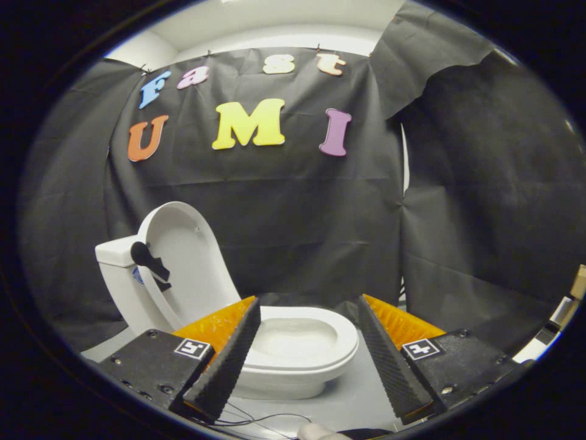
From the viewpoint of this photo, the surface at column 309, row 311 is 55.4 cm away.
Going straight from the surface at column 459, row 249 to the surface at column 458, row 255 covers 3.1 cm.
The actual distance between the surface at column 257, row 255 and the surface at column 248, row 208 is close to 30.5 cm.
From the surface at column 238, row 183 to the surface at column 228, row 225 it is 26.9 cm.
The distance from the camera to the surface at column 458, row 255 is 52.4 cm.
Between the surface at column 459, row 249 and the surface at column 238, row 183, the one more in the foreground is the surface at column 459, row 249.
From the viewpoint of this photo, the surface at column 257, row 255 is 109.9 cm away.
